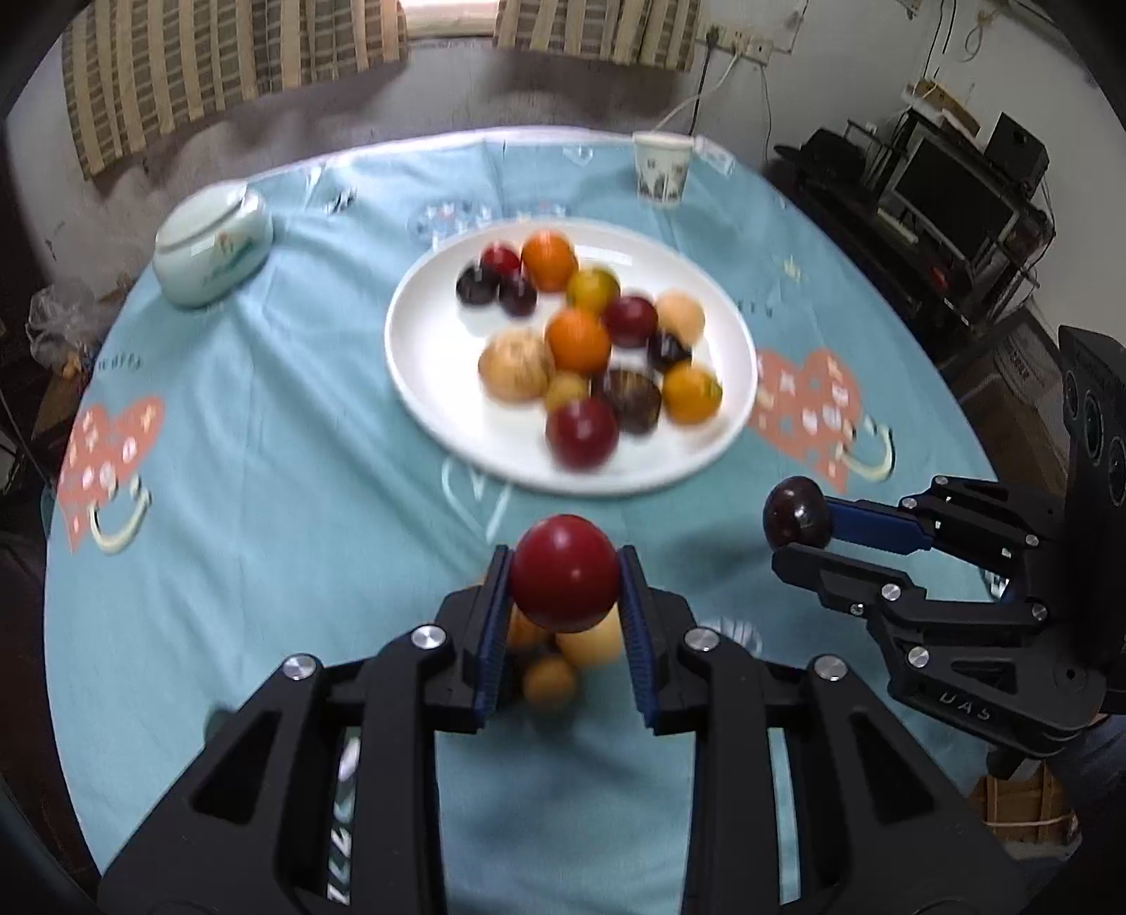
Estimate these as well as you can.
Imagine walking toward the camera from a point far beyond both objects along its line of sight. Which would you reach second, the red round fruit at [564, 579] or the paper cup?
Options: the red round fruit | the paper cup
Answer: the red round fruit
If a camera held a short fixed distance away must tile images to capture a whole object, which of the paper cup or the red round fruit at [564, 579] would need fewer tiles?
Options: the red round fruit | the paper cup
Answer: the red round fruit
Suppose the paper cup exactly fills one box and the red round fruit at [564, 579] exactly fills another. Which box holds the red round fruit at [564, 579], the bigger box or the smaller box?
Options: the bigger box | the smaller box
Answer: the smaller box
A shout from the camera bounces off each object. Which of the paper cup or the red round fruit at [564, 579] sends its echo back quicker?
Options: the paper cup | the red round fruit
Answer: the red round fruit
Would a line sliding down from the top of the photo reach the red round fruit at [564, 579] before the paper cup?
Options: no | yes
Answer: no
